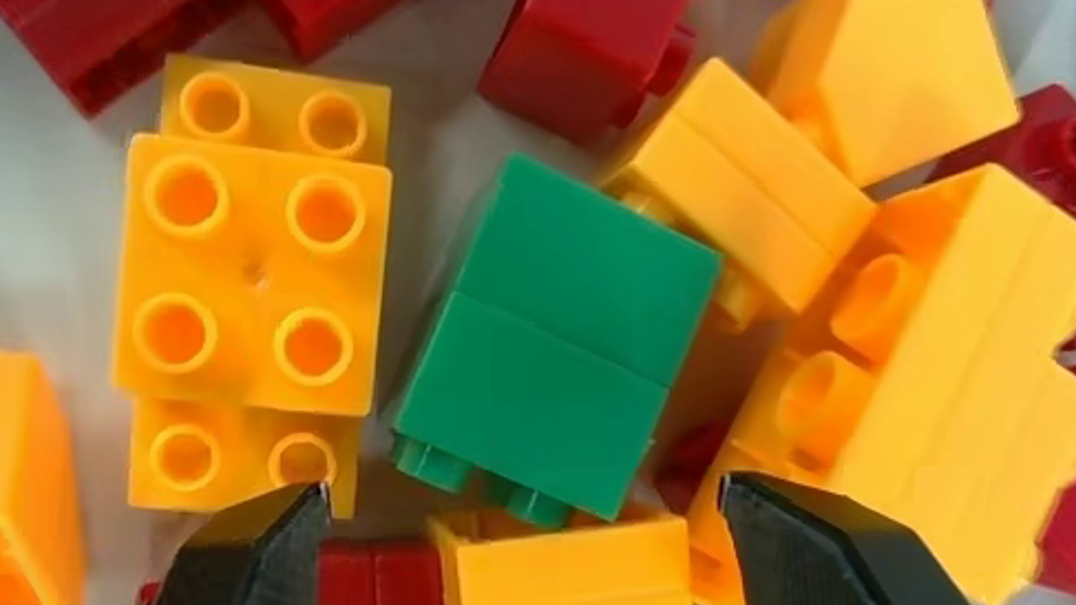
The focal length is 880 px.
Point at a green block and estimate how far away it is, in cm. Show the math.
Location: (513, 402)
Endpoints: (415, 376), (636, 464)
Size in pixels = √((636 − 415)² + (464 − 376)²) = 238 px
Physical size ≈ 3.1 cm
Distance from the camera = focal length × physical size ÷ size in pixels = 880 × 3.1 ÷ 238 = 11.5 cm
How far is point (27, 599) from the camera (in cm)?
10.9
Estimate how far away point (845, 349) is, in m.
0.12
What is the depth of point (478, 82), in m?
0.13
